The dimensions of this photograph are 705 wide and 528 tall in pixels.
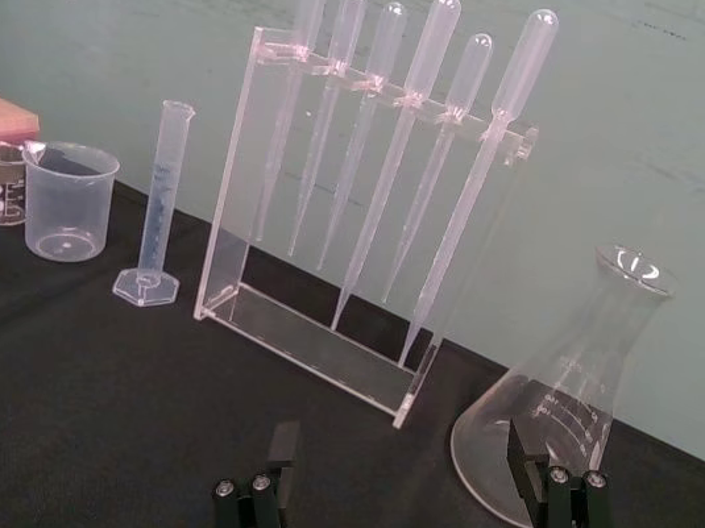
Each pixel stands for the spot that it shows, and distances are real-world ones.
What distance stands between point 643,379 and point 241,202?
1.827ft

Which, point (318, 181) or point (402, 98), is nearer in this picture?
point (402, 98)

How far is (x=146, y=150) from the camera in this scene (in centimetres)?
79.9

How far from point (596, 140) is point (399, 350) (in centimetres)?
35.1

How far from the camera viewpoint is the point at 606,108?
1.771ft

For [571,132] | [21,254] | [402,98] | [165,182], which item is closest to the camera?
[402,98]

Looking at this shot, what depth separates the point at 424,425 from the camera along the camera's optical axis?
324 mm

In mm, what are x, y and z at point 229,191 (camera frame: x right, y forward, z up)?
(-72, 310, 43)

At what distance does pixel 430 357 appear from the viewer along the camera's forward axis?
301mm

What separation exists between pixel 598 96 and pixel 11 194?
0.55m

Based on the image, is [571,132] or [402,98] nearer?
[402,98]

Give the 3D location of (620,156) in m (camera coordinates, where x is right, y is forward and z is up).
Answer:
(0.292, 0.550, 0.118)

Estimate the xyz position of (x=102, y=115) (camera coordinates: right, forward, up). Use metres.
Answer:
(-0.386, 0.809, 0.230)

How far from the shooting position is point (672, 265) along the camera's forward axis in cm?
57.0

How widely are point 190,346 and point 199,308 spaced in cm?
2.9

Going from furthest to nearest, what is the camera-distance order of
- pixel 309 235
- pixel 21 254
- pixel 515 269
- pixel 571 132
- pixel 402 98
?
pixel 309 235
pixel 515 269
pixel 571 132
pixel 21 254
pixel 402 98

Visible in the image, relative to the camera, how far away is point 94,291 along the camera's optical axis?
34.5cm

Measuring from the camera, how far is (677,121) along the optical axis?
0.52 m

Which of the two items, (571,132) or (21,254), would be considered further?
(571,132)

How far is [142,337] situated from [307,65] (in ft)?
0.62

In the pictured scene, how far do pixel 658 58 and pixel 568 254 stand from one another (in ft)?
0.75

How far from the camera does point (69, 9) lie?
2.501ft

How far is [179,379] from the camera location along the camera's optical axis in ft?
0.99
